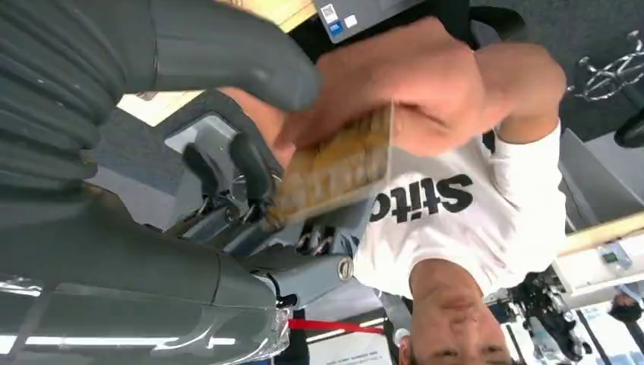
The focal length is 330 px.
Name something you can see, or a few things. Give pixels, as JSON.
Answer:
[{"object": "card", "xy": [333, 167]}]

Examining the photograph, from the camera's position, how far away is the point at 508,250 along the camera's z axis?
0.610 metres

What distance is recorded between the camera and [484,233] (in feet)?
2.029
